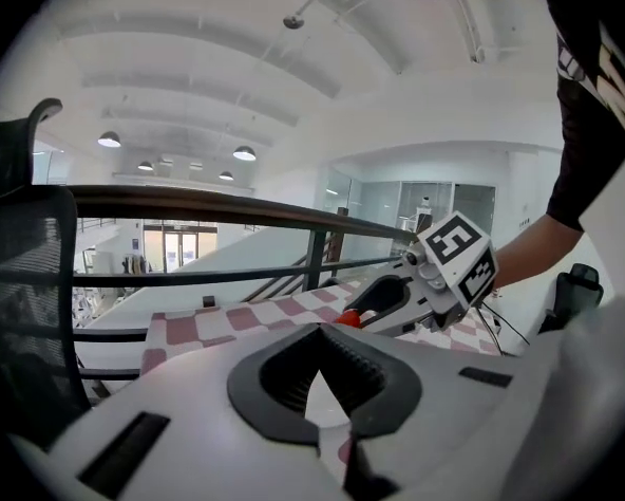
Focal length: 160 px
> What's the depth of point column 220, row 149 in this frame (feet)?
16.8ft
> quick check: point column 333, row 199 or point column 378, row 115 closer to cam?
Point column 378, row 115
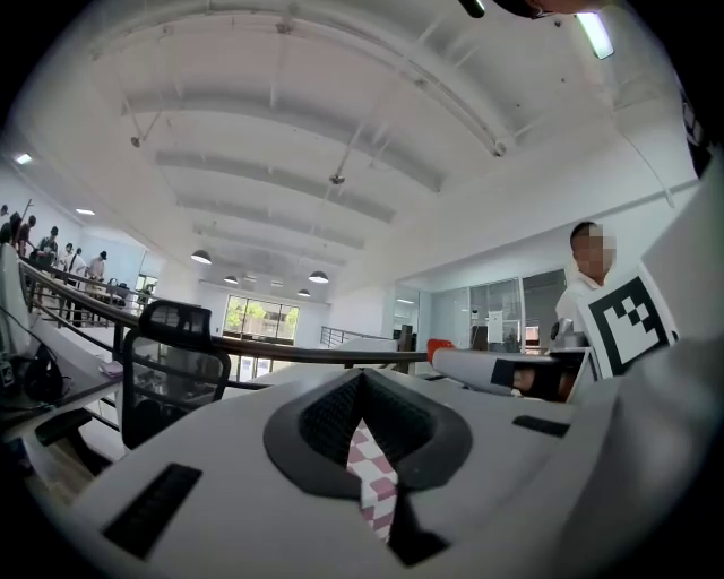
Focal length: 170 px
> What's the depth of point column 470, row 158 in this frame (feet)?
6.9ft
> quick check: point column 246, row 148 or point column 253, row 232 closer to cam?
Point column 246, row 148
